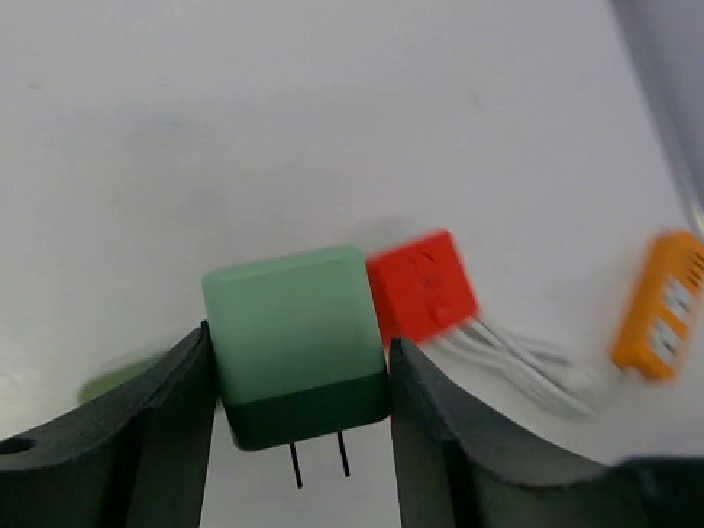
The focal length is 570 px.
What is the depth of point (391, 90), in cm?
48.7
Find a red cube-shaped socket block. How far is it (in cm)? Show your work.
Position in the image: (423, 293)
Edges: (402, 245), (435, 335)
Span in the image = √((435 − 402)² + (335 − 245)²) = 96 px
Physical span ≈ 5.7 cm
Distance from the camera = focal length × physical span ÷ span in the image = 570 × 5.7 ÷ 96 = 33.8 cm
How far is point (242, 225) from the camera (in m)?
0.404
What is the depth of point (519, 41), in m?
0.569
